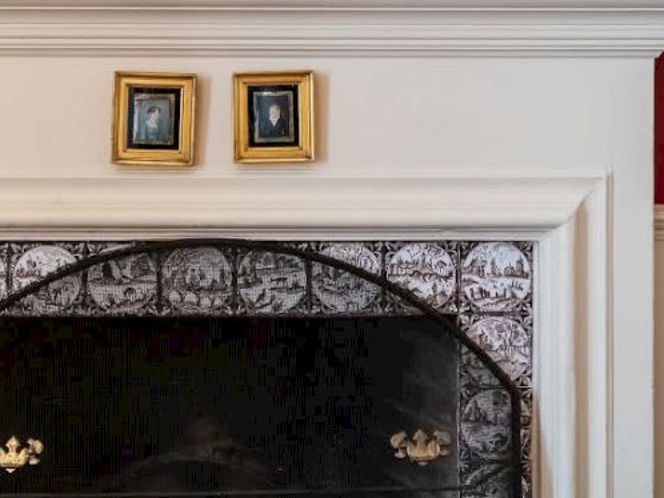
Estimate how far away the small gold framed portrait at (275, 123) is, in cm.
216.0
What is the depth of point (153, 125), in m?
2.154
